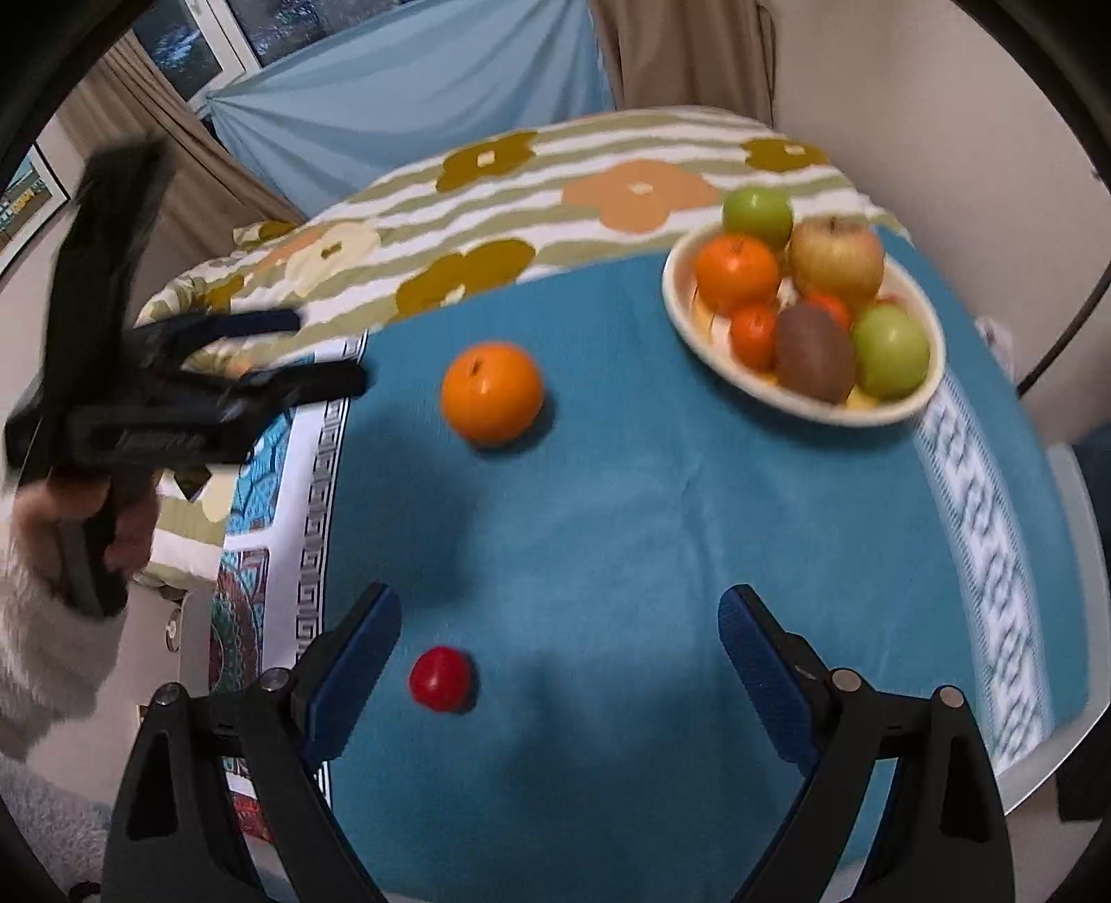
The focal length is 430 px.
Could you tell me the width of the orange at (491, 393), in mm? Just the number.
59
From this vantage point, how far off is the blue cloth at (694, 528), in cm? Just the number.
21
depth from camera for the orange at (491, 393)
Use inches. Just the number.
9
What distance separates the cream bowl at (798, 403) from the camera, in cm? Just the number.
19
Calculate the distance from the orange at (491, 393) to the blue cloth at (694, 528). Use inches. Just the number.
5
